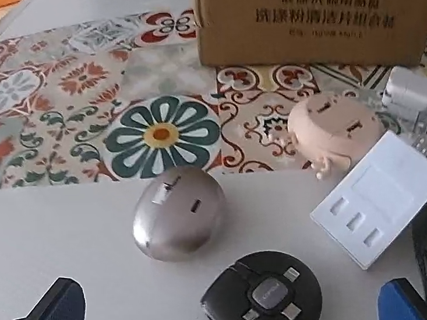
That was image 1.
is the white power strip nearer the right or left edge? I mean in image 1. Right
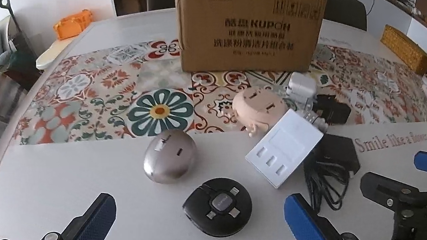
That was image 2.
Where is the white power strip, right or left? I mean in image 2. Right
